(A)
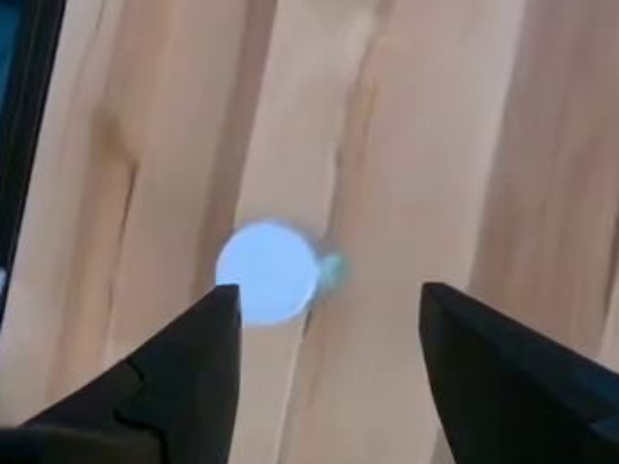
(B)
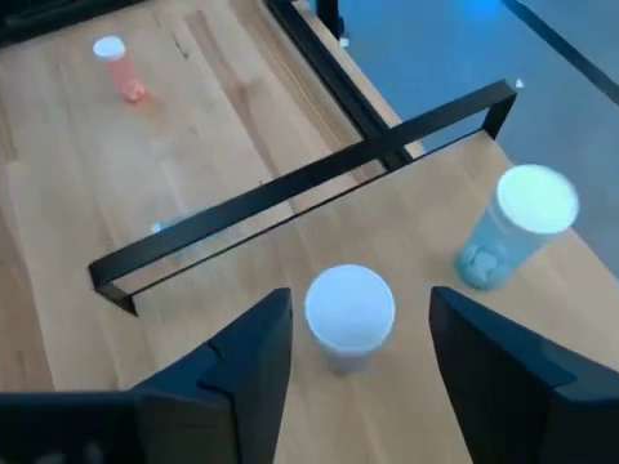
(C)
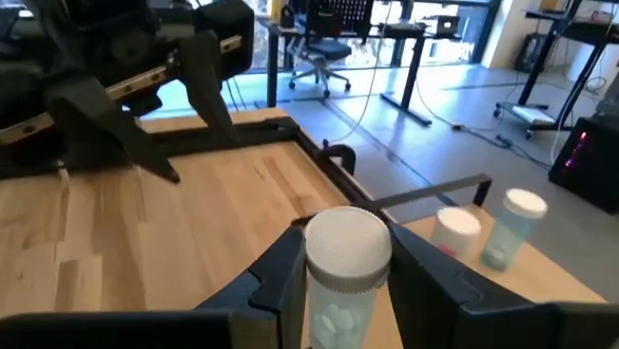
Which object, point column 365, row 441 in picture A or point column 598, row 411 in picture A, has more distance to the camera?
point column 365, row 441 in picture A
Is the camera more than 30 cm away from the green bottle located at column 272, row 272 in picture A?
nope
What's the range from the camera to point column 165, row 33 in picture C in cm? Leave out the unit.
24.2
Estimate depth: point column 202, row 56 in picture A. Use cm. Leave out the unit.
22.7
